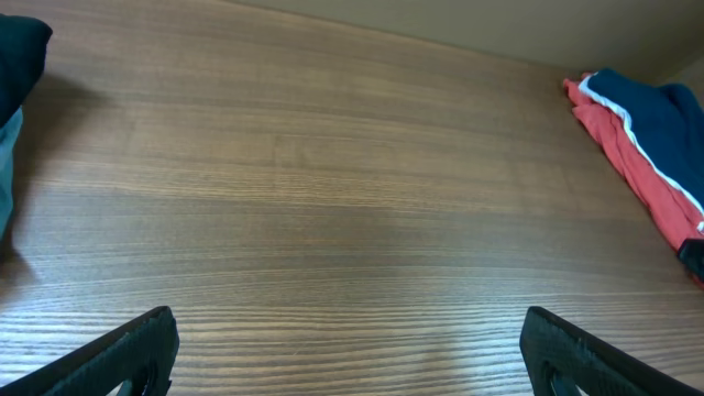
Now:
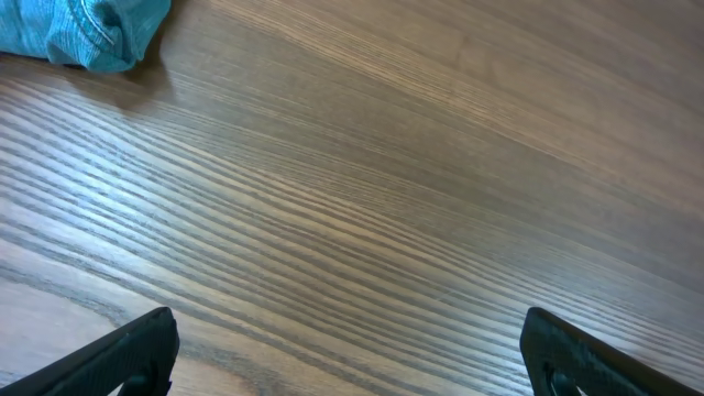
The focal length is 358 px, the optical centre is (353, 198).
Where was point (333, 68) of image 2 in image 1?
[170, 203]
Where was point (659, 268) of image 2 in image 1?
[465, 260]
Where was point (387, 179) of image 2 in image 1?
[234, 276]
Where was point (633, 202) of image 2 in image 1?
[436, 218]
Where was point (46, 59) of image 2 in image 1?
out of view
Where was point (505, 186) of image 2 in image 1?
[331, 244]
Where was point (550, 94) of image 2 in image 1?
[354, 157]
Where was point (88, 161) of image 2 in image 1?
out of view
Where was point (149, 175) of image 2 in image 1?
[26, 351]
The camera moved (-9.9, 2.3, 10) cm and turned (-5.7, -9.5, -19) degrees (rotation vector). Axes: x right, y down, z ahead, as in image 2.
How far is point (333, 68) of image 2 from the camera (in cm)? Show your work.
Match in image 1: (170, 203)
Lens distortion: small
Without the rotation = (170, 203) rotated by (5.7, 9.5, 19) degrees = (250, 121)
Parallax in x = 250 - 333 = -83 px
Pixels from centre = 250 - 353 = -103 px
Depth = (focal length * move right - pixels from centre * move ahead) / parallax = (358 * (-9.9) - (-103) * 10) / (-83) = (-3544.2 - (-1030)) / (-83) = -2514.2 / (-83) = 30.3 cm
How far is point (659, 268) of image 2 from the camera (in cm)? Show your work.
Match in image 1: (465, 260)
Lens distortion: small
Without the rotation = (465, 260) rotated by (5.7, 9.5, 19) degrees = (508, 272)
Parallax in x = 508 - 659 = -151 px
Pixels from centre = 508 - 353 = 155 px
Depth = (focal length * move right - pixels from centre * move ahead) / parallax = (358 * (-9.9) - 155 * 10) / (-151) = (-3544.2 - 1550) / (-151) = -5094.2 / (-151) = 33.7 cm
